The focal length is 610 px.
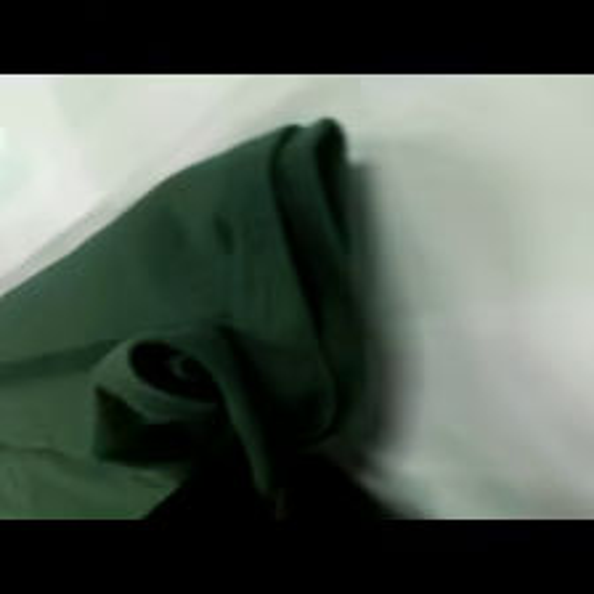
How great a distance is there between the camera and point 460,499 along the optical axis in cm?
14.9

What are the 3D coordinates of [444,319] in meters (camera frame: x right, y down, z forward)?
(0.041, -0.002, 0.132)

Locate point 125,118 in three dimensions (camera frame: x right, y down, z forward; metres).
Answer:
(-0.040, -0.064, 0.184)

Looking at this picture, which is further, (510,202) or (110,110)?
(110,110)

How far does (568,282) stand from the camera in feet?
0.361

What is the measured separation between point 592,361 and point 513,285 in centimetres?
2.0

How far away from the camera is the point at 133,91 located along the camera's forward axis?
17.7cm

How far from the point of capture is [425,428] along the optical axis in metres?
0.148

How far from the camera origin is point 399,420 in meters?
0.153

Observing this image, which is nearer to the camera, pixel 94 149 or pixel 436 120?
pixel 436 120

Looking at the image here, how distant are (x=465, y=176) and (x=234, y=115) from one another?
0.203 ft

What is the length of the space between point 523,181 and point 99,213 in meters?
0.147

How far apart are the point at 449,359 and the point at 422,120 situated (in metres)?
0.051

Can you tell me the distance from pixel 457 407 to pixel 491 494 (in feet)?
0.074

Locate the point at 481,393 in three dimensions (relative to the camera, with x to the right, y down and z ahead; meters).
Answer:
(0.049, 0.014, 0.133)

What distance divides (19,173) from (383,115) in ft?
0.558

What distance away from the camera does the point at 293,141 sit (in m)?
0.139

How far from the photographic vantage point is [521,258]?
0.114 meters

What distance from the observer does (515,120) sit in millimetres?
108

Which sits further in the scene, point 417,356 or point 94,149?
point 94,149

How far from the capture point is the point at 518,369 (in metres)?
0.124
